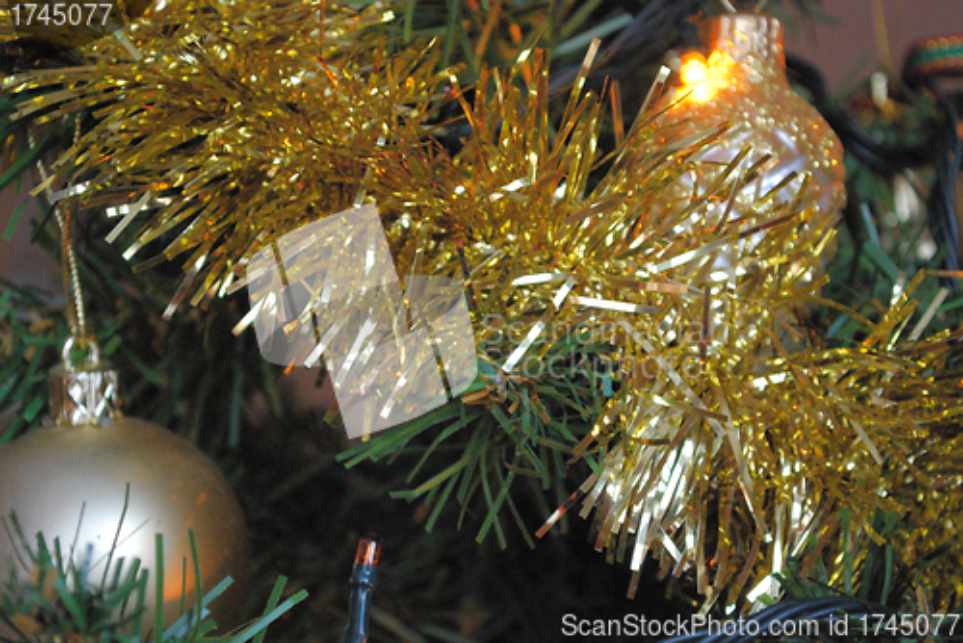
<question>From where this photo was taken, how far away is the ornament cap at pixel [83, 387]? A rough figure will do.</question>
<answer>23 centimeters</answer>
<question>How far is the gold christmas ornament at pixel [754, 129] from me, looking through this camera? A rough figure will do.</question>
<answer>23 centimeters</answer>
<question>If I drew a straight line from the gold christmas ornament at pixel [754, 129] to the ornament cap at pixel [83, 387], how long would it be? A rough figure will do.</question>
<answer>16 centimeters</answer>
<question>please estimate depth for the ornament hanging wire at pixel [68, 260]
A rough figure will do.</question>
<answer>23 centimeters</answer>
